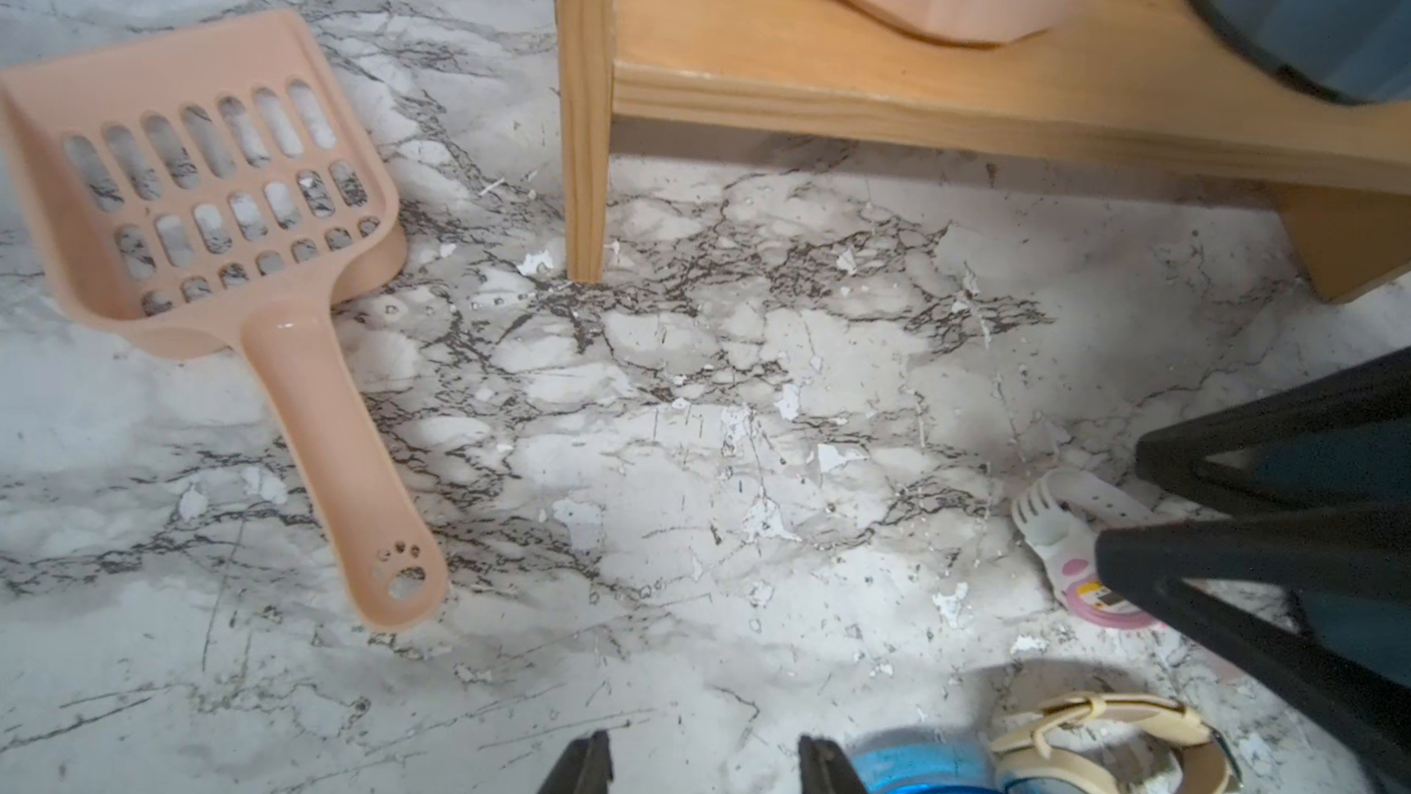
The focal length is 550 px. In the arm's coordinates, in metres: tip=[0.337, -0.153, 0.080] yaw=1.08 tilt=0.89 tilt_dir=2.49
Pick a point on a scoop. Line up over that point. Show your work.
Scoop: at (314, 392)
Going straight down, the gripper lands at: (653, 740)
Gap right in the image ≈ -0.101 m
Gap up in the image ≈ 0.085 m
Image right, in the arm's axes = (cos(yaw), sin(yaw)) = (cos(1.08), sin(1.08)) = (0.471, 0.882)
Image up, in the arm's axes = (-sin(yaw), cos(yaw)) = (-0.882, 0.471)
Move = gap right · image right + gap up · image up = -0.101 · (0.471, 0.882) + 0.085 · (-0.882, 0.471) = (-0.123, -0.049) m
New position = tip + move = (0.337, -0.153) + (-0.123, -0.049) = (0.214, -0.202) m
Distance to move = √((-0.123)² + (-0.049)²) = 0.132 m
Already lined up (within 0.02 m)? 0.132 ≥ 0.02, so no
